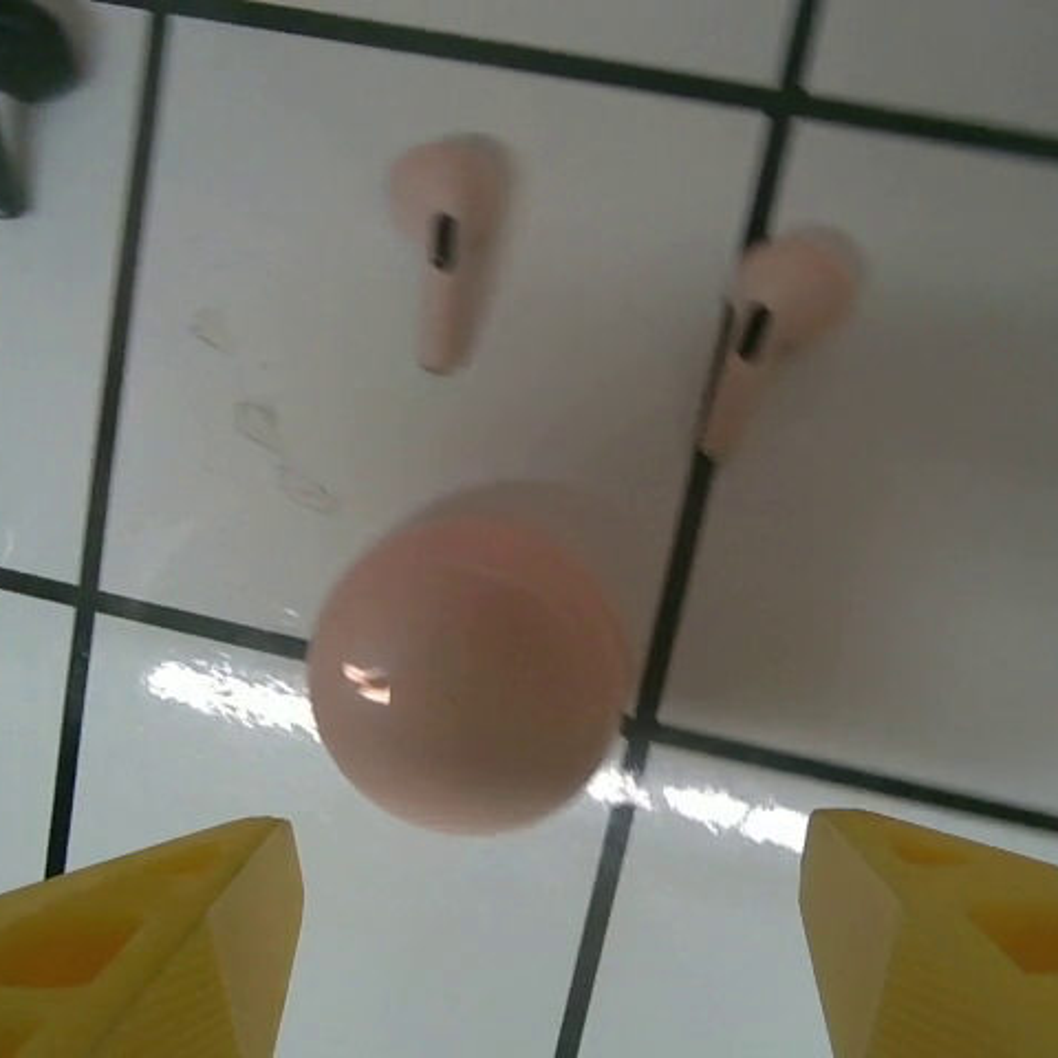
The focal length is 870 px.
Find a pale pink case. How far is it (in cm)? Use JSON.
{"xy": [468, 657], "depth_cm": 13.0}
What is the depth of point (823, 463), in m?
0.136
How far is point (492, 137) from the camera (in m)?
0.135
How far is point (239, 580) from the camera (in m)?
0.150
